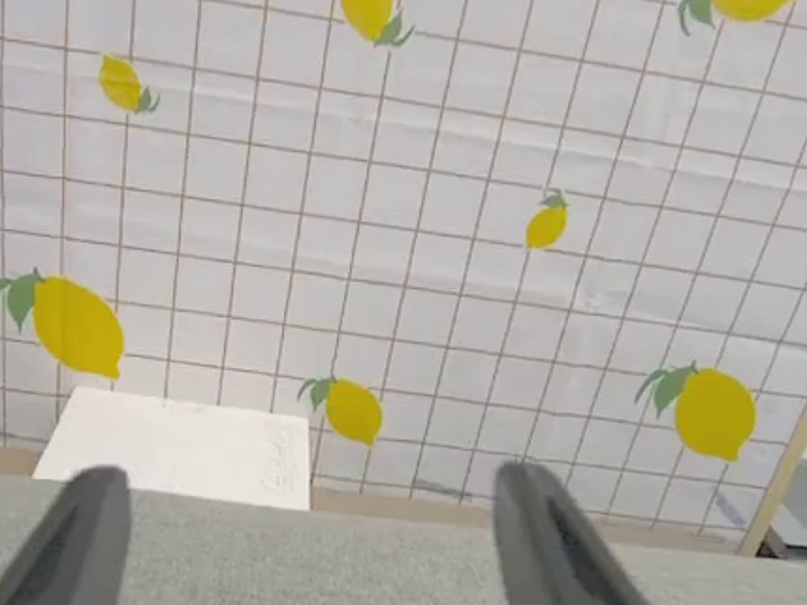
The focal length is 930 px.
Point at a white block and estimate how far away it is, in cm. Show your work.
Position in the image: (181, 448)
Edges: (56, 427), (311, 459)
Span in pixels = sqrt((311 - 56)**2 + (459 - 427)**2) = 257 px
Actual span ~ 22.4 cm
Depth = focal length * actual span / span in pixels = 930 * 22.4 / 257 = 81.1 cm
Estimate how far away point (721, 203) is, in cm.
77.1
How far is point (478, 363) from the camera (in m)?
0.845
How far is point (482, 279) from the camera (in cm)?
80.6
